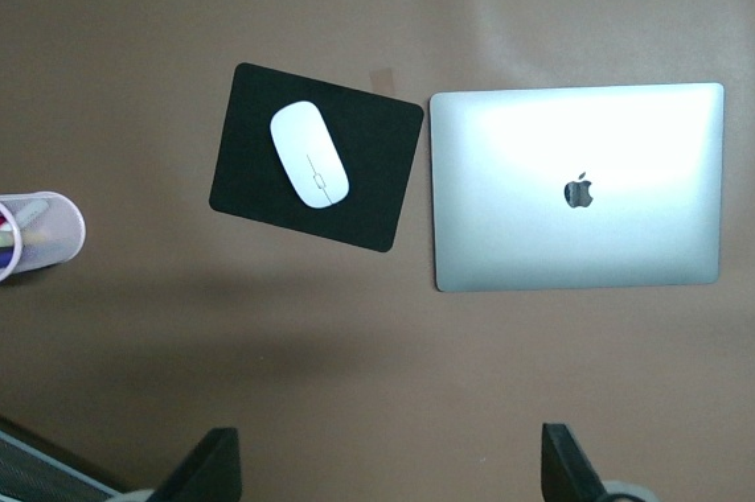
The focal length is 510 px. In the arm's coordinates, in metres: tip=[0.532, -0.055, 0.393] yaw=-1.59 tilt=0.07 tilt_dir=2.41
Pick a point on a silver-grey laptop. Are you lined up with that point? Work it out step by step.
Silver-grey laptop: pixel (570, 188)
Where the gripper would land: (432, 250)
Gap right in the picture ≈ 0.147 m
Gap up in the picture ≈ 0.064 m
Picture right, in the arm's axes = (cos(yaw), sin(yaw)) = (cos(-1.59), sin(-1.59)) = (-0.019, -1.000)
Picture up, in the arm's axes = (-sin(yaw), cos(yaw)) = (1.000, -0.019)
Move = gap right × picture right + gap up × picture up = 0.147 × (-0.019, -1.000) + 0.064 × (1.000, -0.019) = (0.061, -0.148) m
Goal = tip + move = (0.532, -0.055) + (0.061, -0.148) = (0.593, -0.203) m
Length of the move = √(0.061² + (-0.148)²) = 0.160 m
Lined up (within 0.02 m)? 0.160 ≥ 0.02, so no
